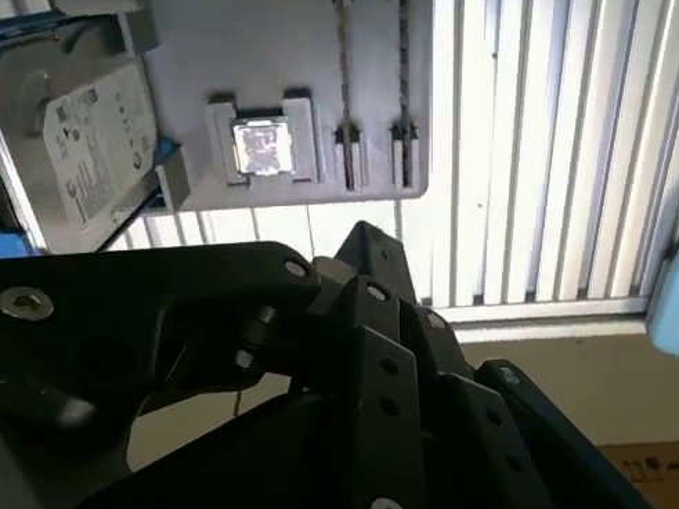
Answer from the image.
The actual distance between the tray at (244, 24) and the spot at (570, 49) is close to 19.5 cm.
The range offset of the ram at (343, 72) beyond the hard drive at (64, 134) is 8.2 cm.
Seen from the camera, the spot at (676, 262) lies at a depth of 36.9 cm.
